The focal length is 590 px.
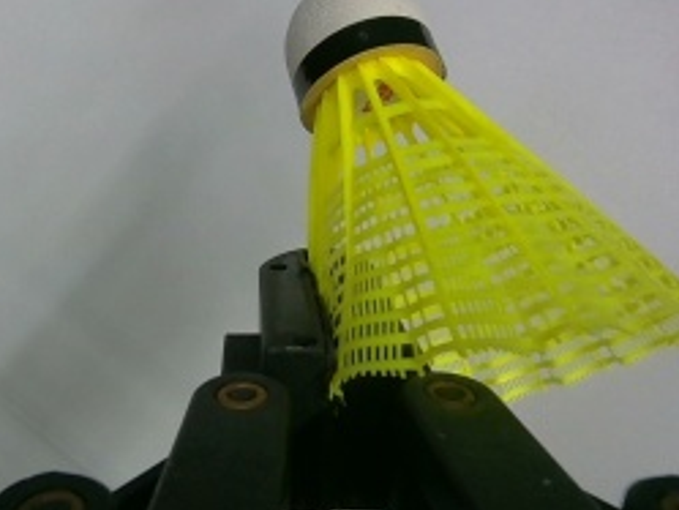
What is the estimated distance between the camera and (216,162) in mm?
247

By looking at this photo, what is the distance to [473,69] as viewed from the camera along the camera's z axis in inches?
10.53

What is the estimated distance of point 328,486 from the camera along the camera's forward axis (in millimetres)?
82

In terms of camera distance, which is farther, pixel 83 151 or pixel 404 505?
pixel 83 151

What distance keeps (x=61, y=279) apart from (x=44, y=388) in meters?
0.045

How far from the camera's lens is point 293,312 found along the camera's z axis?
0.089 meters

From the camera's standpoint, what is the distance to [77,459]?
225mm

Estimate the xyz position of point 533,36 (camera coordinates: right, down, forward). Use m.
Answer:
(0.082, -0.094, 0.273)

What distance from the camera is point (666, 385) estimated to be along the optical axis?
26.5 cm

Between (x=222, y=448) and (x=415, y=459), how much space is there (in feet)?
0.079

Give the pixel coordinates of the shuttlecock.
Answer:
[454,257]

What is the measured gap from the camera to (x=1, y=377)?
0.224 metres

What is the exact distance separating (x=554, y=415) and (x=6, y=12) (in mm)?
288

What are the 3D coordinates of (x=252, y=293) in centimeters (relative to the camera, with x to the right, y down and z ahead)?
(-3.7, 1.6, 24.3)

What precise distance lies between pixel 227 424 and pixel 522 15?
0.257 meters

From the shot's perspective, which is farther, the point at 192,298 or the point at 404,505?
the point at 192,298

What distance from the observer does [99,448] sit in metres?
0.227
